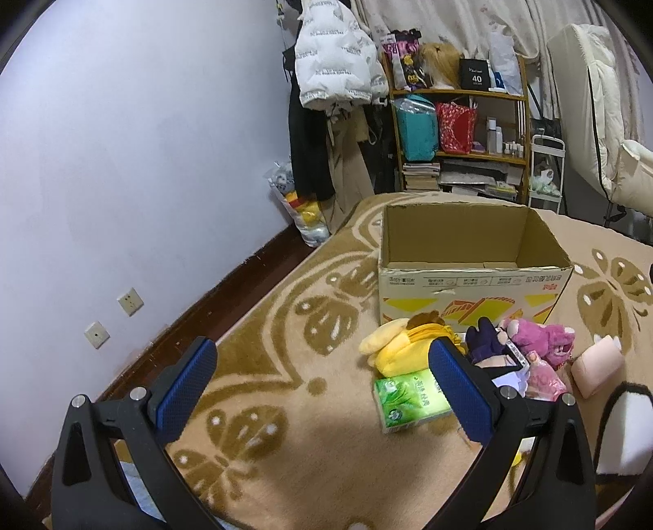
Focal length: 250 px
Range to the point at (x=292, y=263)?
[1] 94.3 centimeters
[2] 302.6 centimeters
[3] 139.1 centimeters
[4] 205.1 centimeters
3
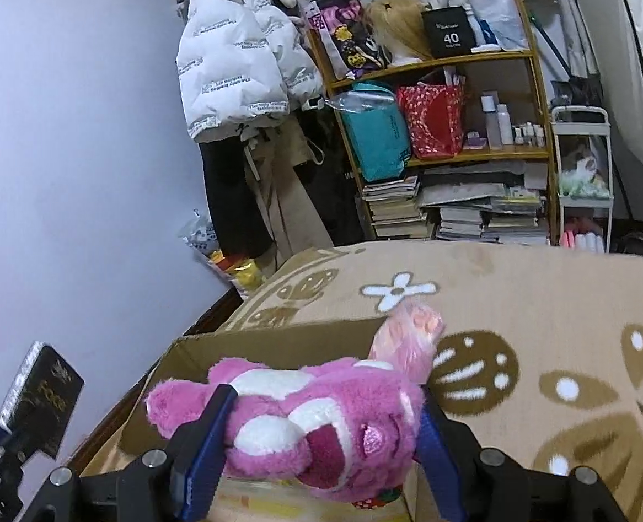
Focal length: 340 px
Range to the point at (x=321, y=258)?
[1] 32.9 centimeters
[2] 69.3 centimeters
2
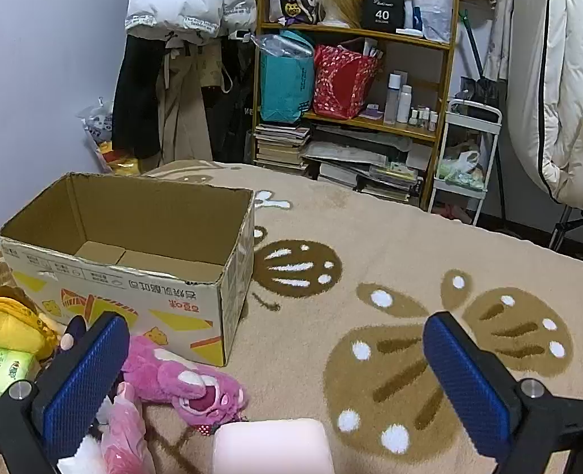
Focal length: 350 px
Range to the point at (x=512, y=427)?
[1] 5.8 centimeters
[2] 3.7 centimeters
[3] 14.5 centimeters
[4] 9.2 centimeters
1
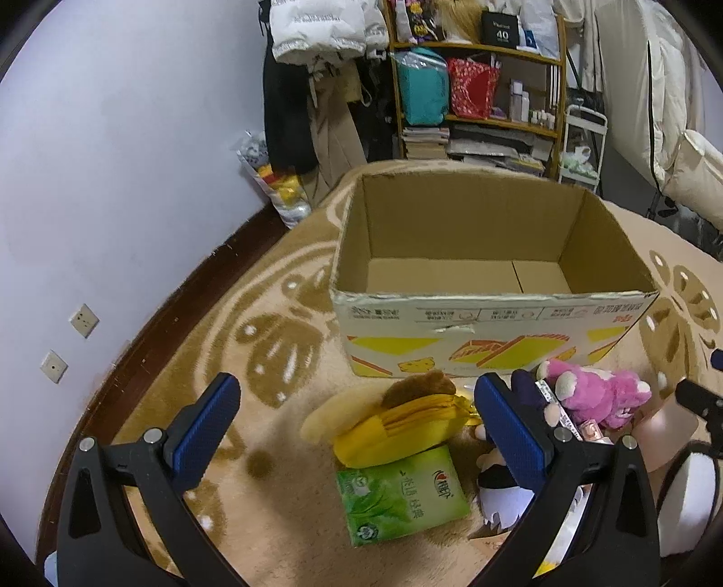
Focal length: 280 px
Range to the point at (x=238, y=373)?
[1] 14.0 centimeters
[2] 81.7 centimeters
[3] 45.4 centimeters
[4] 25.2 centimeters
4
